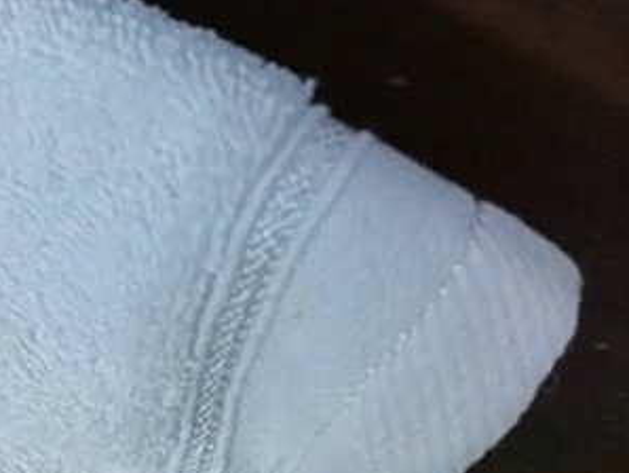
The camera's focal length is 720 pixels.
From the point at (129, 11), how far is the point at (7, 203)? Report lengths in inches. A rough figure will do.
Close to 1 in.
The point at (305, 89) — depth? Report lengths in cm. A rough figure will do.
About 8 cm from the camera.
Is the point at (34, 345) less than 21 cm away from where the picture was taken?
yes
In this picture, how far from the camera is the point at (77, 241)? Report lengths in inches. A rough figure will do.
Around 3 in.
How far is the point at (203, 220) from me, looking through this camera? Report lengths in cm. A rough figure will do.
I'd estimate 8 cm.
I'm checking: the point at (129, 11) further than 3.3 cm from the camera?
yes
